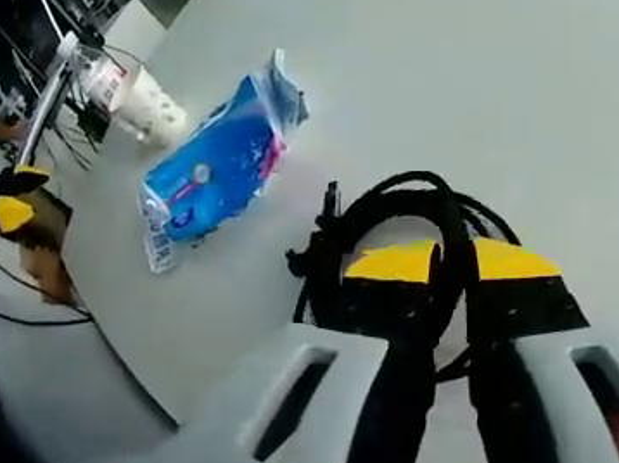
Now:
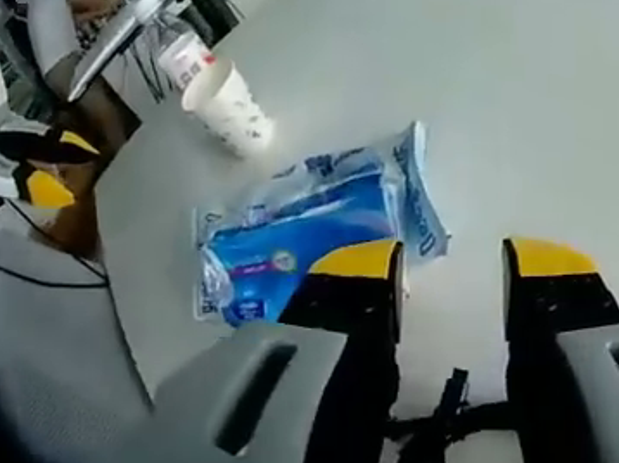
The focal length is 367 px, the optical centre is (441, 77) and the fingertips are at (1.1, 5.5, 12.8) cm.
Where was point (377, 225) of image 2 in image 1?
[255, 108]
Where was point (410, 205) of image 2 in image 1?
[279, 96]
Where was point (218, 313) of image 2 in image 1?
[170, 253]
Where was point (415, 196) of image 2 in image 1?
[280, 87]
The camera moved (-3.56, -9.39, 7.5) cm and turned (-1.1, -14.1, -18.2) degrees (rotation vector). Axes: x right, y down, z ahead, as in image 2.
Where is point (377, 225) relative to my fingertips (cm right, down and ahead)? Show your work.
Same point in image 1: (255, 108)
Lens distortion: too large to triangulate
Estimated depth ≈ 18.3 cm
Right of the camera ≈ -3.4 cm
Down from the camera ≈ 7.9 cm
From the fingertips = (right, down, depth) - fingertips = (-3.4, 7.9, 18.3) - (1.1, 5.5, 12.8) = (-4.5, 2.4, 5.5) cm
Between the fingers? no
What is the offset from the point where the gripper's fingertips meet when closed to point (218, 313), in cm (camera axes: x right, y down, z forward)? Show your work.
Same point in image 1: (170, 253)
Lens distortion: too large to triangulate
Estimated depth ≈ 18.0 cm
Right of the camera ≈ -15.5 cm
Down from the camera ≈ 16.4 cm
From the fingertips = (right, down, depth) - fingertips = (-15.5, 16.4, 18.0) - (1.1, 5.5, 12.8) = (-16.6, 10.9, 5.2) cm
Between the fingers? no
